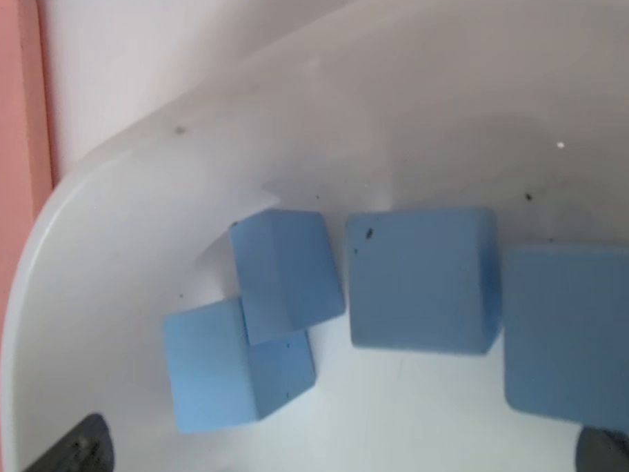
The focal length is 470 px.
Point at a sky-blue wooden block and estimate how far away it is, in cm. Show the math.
Position in the image: (231, 379)
Edges: (169, 375), (309, 347)
Size in the image = sqrt((309 - 169)**2 + (375 - 347)**2) = 143 px
True size ~ 4.0 cm
Distance = focal length * true size / size in the image = 470 * 4.0 / 143 = 13.1 cm
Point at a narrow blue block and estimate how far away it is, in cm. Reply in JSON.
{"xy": [594, 302], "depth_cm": 8.8}
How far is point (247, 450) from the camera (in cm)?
15.4
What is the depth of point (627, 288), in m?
0.086
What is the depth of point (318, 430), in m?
0.142
